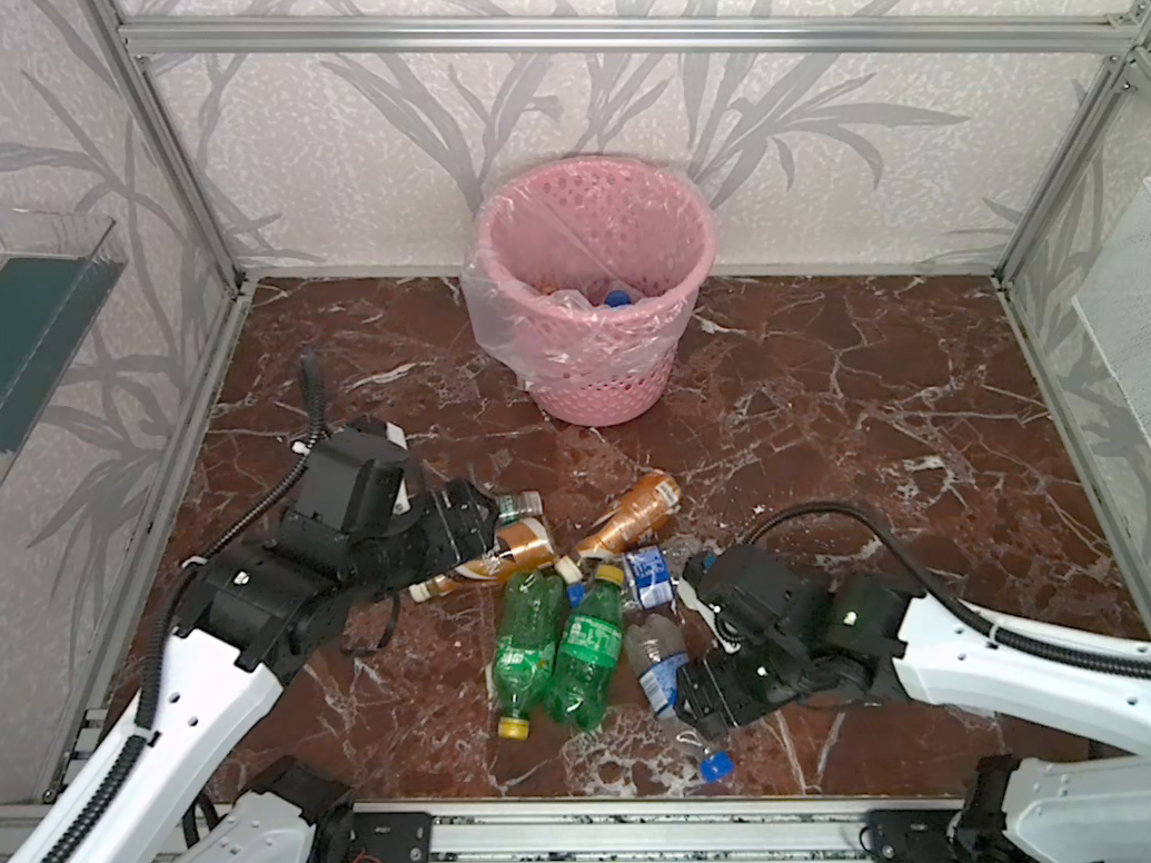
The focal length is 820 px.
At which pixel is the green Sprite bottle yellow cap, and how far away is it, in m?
(592, 635), 0.824 m
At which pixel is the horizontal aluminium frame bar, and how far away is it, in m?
(135, 36), 0.963 m
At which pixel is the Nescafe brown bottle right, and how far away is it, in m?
(642, 512), 0.927 m
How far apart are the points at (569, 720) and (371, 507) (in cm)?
35.7
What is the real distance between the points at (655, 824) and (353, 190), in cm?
88.1
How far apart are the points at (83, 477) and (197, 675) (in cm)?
58.1
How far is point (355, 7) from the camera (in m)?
0.966
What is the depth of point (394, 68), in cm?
103.0
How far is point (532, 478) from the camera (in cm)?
101.7
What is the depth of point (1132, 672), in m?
0.463
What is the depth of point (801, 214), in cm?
121.9
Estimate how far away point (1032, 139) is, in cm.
111.8
